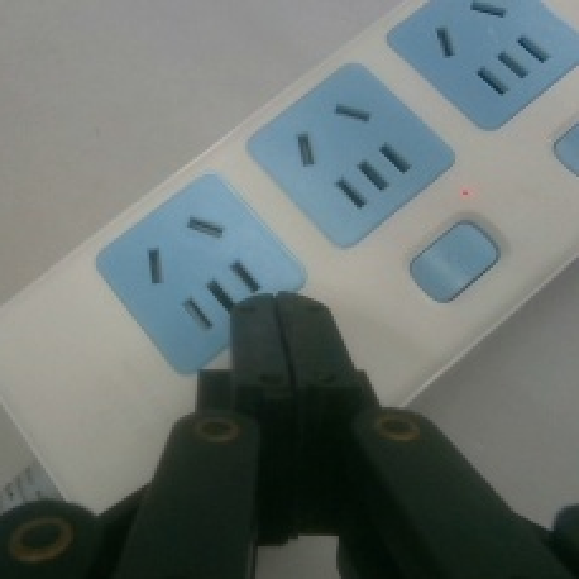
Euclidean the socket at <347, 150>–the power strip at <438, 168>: 0.8 inches
